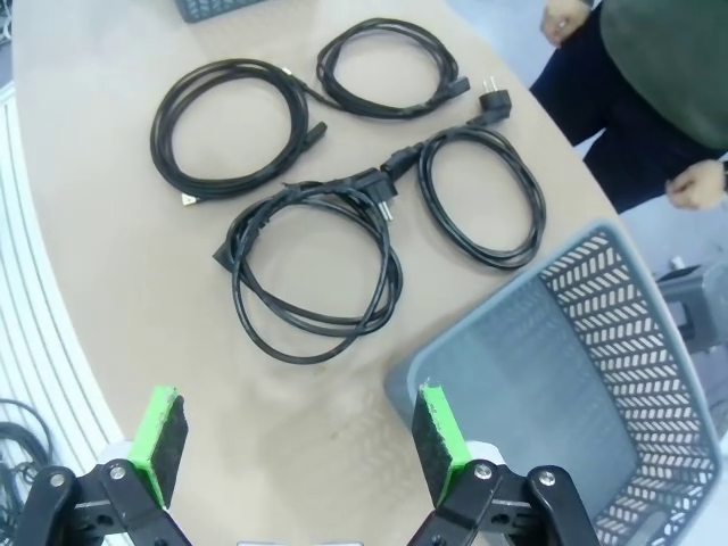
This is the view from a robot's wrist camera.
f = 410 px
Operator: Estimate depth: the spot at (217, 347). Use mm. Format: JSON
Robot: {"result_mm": 347}
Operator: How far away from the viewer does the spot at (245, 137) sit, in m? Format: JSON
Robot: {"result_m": 0.398}
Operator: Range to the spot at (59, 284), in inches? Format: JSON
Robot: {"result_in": 13.0}
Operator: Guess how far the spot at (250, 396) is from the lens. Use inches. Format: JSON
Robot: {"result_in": 13.5}
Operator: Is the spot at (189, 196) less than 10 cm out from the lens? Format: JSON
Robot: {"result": false}
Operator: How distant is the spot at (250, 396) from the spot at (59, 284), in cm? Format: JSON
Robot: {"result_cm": 22.3}
